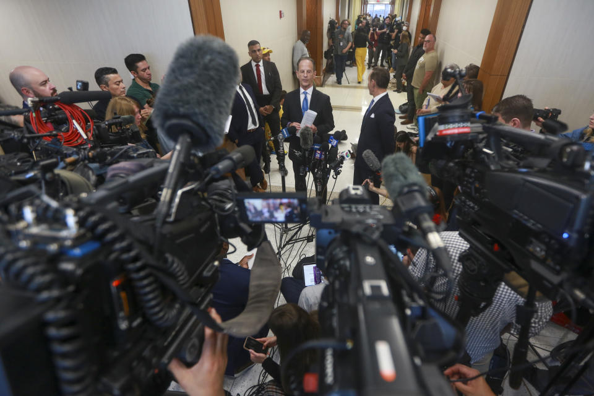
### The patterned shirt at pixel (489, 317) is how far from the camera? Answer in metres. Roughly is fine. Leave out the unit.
1.6

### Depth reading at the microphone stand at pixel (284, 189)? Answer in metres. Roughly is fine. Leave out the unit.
2.6

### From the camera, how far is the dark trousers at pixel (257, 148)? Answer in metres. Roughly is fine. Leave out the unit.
3.6

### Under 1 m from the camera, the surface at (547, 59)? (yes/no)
No.

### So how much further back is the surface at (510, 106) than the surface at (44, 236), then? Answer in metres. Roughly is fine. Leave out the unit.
1.4

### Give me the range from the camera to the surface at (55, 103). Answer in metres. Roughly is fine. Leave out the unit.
1.7

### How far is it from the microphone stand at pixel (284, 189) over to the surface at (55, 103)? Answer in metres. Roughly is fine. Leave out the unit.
1.5

